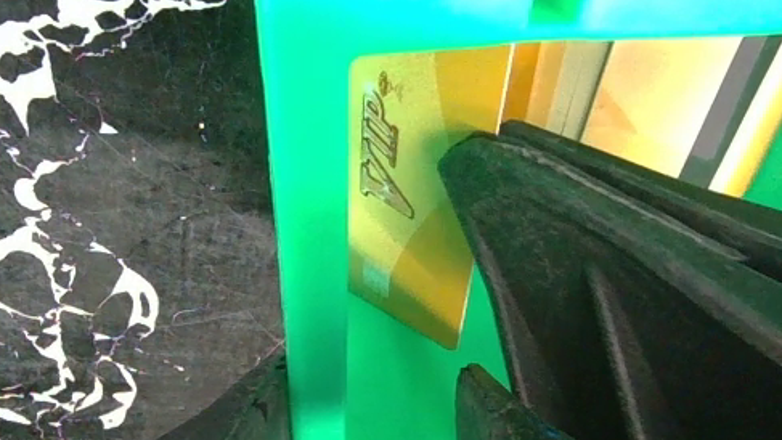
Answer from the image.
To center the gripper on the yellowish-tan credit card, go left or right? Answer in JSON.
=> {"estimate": "right"}
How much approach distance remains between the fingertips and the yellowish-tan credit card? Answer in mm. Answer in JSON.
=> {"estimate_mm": 39}
